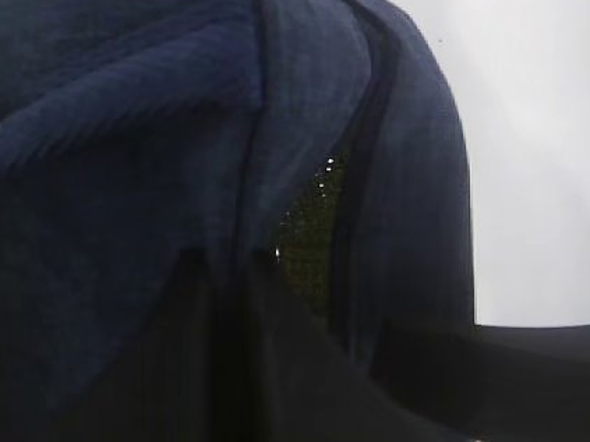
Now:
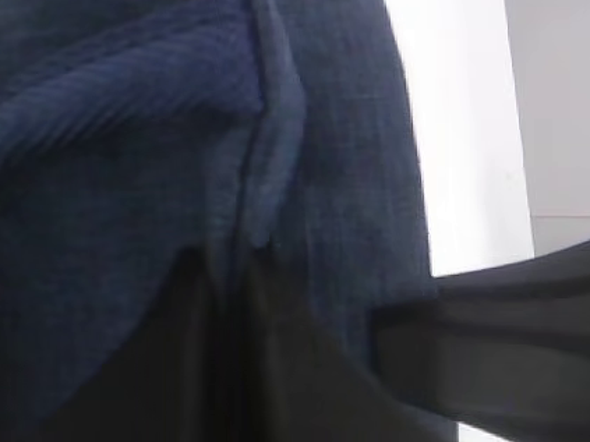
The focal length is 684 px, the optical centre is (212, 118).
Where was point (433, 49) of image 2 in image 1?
out of view
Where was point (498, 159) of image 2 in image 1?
out of view
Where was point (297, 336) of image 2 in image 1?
on the gripper
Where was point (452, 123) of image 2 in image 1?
out of view
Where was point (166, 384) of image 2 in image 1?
on the gripper
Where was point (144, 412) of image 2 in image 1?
on the gripper
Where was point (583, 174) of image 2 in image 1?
out of view
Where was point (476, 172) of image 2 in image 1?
out of view
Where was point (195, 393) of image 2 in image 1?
on the gripper
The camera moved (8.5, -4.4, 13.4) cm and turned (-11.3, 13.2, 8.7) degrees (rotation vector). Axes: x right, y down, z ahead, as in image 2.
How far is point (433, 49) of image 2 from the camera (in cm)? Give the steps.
In image 1: out of view, so can't triangulate
Estimated depth: about 63.7 cm
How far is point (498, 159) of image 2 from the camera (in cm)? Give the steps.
In image 1: out of view, so can't triangulate
Estimated depth: about 72.1 cm
